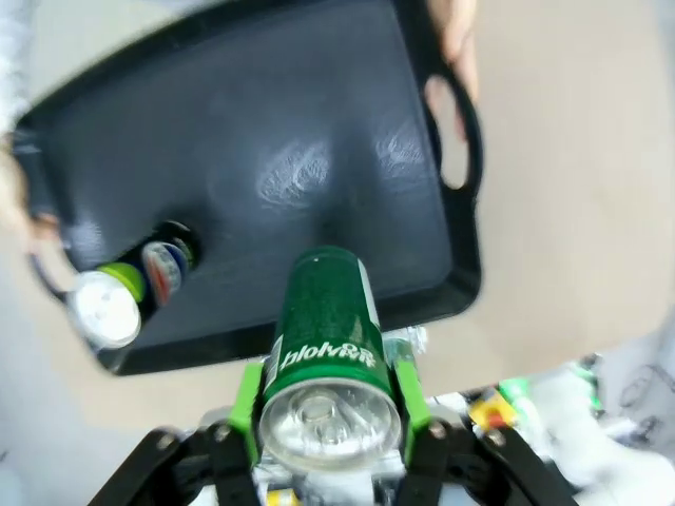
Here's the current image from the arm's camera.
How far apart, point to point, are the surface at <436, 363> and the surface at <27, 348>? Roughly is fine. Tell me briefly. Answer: Looks like 2.41 m.
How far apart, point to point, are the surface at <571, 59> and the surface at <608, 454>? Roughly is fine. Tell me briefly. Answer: Looks like 0.62 m.
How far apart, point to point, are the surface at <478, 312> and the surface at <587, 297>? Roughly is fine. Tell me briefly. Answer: Looks like 0.19 m.
